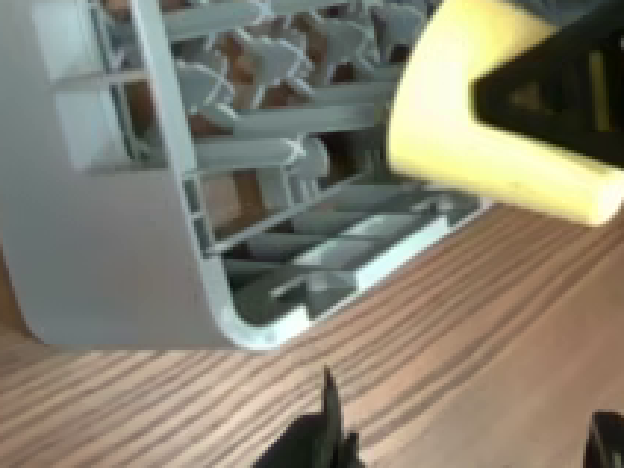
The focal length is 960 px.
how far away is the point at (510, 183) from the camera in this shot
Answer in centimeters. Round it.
~34 centimeters

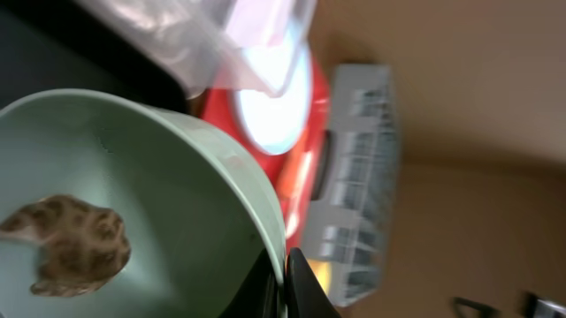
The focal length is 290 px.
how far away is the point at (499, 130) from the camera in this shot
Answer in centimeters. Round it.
~77 centimeters

